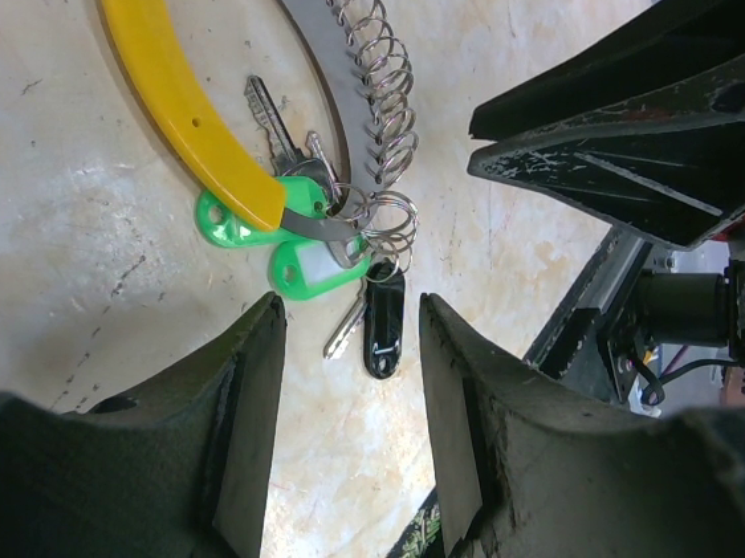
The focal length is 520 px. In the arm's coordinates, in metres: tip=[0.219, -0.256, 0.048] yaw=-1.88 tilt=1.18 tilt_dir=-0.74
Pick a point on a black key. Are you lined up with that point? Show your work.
Black key: pixel (383, 326)
Where the gripper would land if it went straight down: (273, 307)
Offset right in the picture ≈ 0.055 m
Offset up in the picture ≈ -0.008 m
Picture right, in the arm's axes = (cos(yaw), sin(yaw)) = (cos(-1.88), sin(-1.88)) = (-0.304, -0.953)
Picture up, in the arm's axes = (-sin(yaw), cos(yaw)) = (0.953, -0.304)
Move = offset right × picture right + offset up × picture up = 0.055 × (-0.304, -0.953) + (-0.008) × (0.953, -0.304) = (-0.024, -0.050) m
Target = tip + move = (0.219, -0.256) + (-0.024, -0.050) = (0.195, -0.306) m
Distance to move = √((-0.024)² + (-0.050)²) = 0.055 m
Lined up (within 0.02 m)? 0.055 ≥ 0.02, so no
